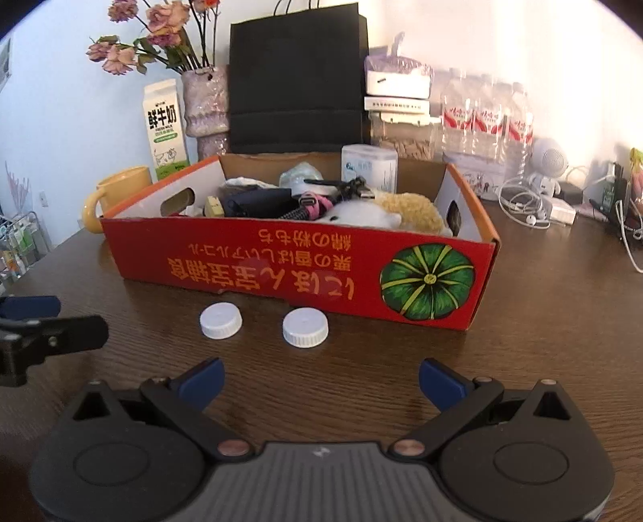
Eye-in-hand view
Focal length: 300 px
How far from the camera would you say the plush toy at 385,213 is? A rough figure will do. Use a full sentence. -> The camera sees the plush toy at 385,213 at a depth of 0.21 m.
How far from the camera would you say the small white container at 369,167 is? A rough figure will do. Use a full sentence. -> The distance between the lens and the small white container at 369,167 is 0.30 m.
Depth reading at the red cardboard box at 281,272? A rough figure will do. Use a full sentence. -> In this image, the depth of the red cardboard box at 281,272 is roughly 0.20 m.
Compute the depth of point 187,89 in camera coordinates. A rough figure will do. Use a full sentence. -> Seen from the camera, point 187,89 lies at a depth of 0.46 m.
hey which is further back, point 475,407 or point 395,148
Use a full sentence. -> Of point 475,407 and point 395,148, the one sitting further away is point 395,148.
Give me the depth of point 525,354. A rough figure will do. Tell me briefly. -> The camera's distance to point 525,354 comes out to 0.18 m.
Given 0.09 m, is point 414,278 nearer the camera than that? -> No
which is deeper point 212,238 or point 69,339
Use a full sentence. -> When point 212,238 and point 69,339 are compared by camera distance, the farther is point 212,238.
